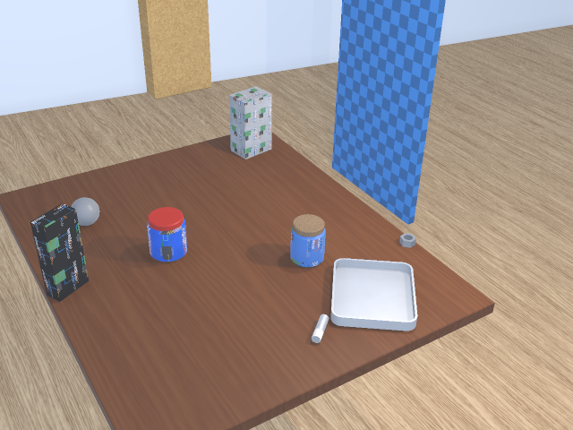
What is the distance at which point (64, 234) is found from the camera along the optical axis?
1.37 metres

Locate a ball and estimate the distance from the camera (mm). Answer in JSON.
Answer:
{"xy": [86, 210], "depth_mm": 1601}

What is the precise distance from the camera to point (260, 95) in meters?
1.87

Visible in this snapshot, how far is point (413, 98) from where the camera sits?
8.559 feet

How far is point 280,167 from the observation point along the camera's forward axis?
1.89 meters

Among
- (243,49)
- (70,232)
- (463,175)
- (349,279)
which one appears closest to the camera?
(70,232)

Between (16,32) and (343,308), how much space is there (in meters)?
2.76

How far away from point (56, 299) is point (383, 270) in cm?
69.0

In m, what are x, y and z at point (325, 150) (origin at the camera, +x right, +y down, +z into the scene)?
(0.190, -0.313, 3.387)

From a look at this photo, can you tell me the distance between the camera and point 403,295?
144.6 cm

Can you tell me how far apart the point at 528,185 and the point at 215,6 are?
194.0 centimetres

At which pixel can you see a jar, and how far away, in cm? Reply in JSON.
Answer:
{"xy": [307, 240], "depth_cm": 147.7}

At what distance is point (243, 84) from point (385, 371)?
7.602ft

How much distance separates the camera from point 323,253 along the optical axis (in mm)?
1527

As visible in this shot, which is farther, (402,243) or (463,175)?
(463,175)

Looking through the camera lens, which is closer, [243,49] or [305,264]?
[305,264]

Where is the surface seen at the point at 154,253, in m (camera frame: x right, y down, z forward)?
(-0.290, 0.086, 1.522)

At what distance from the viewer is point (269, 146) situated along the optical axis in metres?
1.97

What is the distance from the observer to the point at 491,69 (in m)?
4.31
